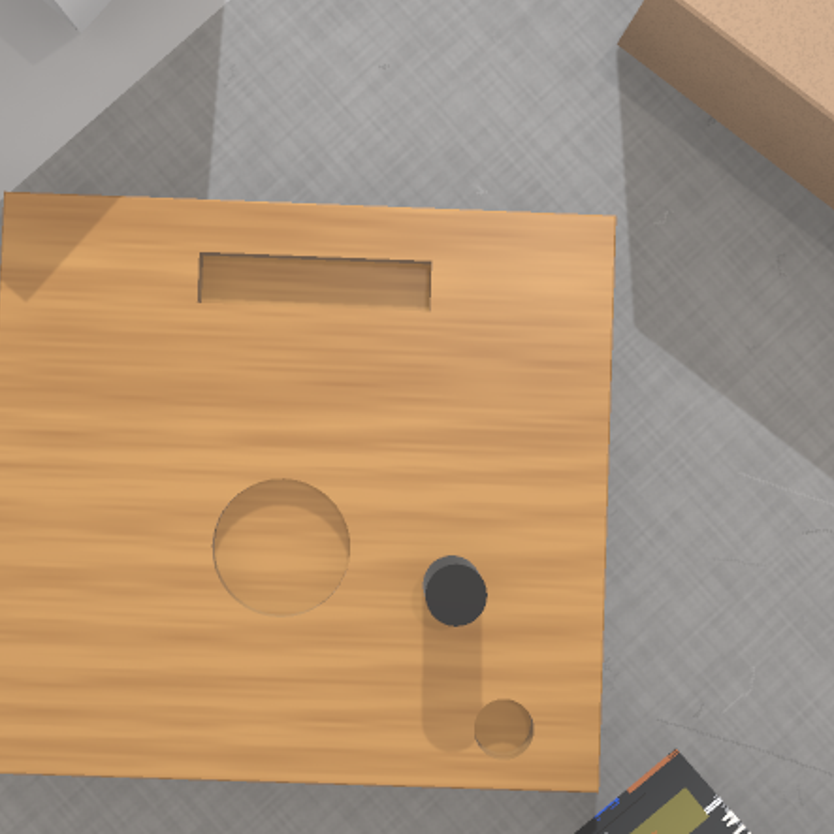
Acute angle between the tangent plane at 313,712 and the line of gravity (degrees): 90 degrees
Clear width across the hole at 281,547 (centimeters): 3 centimetres
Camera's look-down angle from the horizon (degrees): 88 degrees
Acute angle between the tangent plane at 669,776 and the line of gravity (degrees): 0 degrees
